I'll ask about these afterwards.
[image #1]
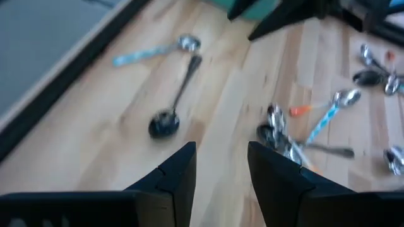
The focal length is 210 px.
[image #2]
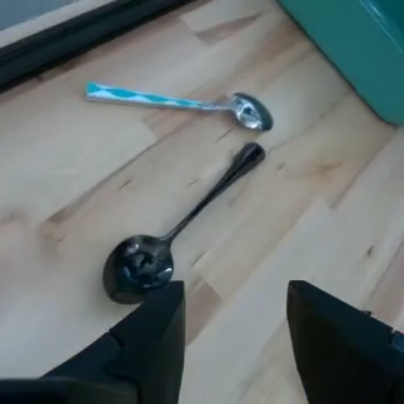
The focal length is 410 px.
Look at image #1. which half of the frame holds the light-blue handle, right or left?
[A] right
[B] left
A
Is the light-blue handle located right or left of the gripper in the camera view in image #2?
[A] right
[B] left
B
